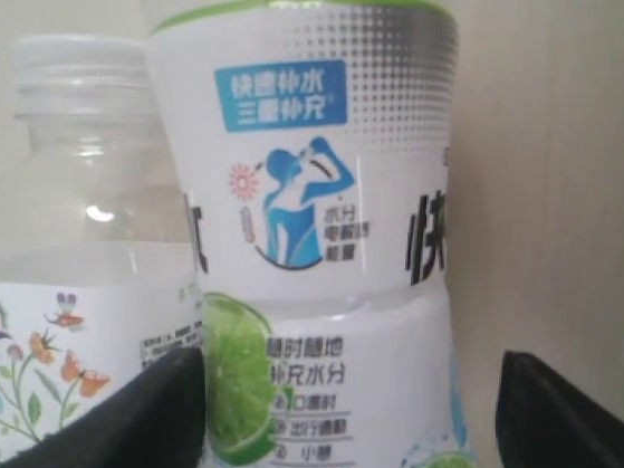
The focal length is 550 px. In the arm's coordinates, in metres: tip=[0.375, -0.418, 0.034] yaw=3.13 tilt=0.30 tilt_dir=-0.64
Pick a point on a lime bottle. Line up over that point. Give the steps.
Lime bottle: at (322, 223)
Spot straight below the gripper: (358, 389)
Error right in the image ≈ -0.002 m
Error up in the image ≈ 0.039 m
Image right, in the arm's axes = (cos(yaw), sin(yaw)) = (cos(3.13), sin(3.13)) = (-1.000, 0.012)
Image up, in the arm's axes = (-sin(yaw), cos(yaw)) = (-0.012, -1.000)
Move = error right × image right + error up × image up = -0.002 × (-1.000, 0.012) + 0.039 × (-0.012, -1.000) = (0.002, -0.039) m
Goal = tip + move = (0.375, -0.418) + (0.002, -0.039) = (0.377, -0.457) m
Length of the move = √(0.002² + (-0.039)²) = 0.039 m
Lined up to begin with (within 0.02 m)? 0.039 ≥ 0.02, so no
